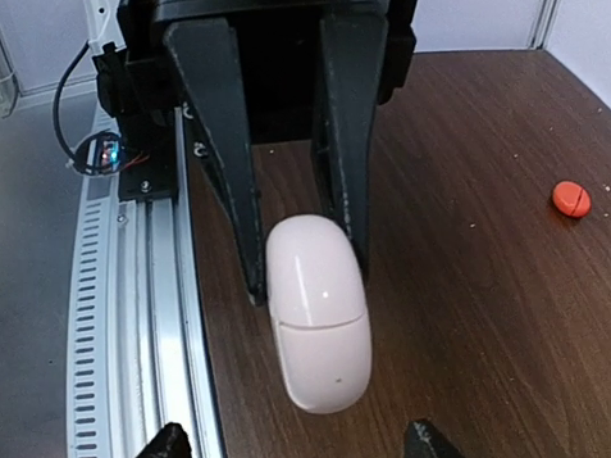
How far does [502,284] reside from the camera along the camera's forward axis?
1.302 ft

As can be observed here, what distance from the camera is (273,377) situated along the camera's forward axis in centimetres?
33.9

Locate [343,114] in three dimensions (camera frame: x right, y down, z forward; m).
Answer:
(0.010, -0.029, 0.109)

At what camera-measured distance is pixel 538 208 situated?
461mm

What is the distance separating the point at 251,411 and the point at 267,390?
21mm

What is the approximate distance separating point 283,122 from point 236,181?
0.192 feet

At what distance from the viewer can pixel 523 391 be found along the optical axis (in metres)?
0.327

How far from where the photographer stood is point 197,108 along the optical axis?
0.105 m

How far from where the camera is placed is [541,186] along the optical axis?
483 millimetres

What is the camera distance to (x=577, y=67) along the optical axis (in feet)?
2.296

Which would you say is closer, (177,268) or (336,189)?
(336,189)

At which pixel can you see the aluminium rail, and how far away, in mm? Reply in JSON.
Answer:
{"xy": [137, 294], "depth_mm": 381}

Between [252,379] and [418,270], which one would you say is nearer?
[252,379]

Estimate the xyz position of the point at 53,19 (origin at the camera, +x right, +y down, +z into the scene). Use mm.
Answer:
(-383, -316, 529)

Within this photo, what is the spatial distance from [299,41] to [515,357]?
340mm

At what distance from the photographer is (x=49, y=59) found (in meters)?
0.575

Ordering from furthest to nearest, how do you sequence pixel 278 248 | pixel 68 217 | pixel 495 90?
pixel 495 90, pixel 68 217, pixel 278 248

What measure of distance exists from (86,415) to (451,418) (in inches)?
11.72
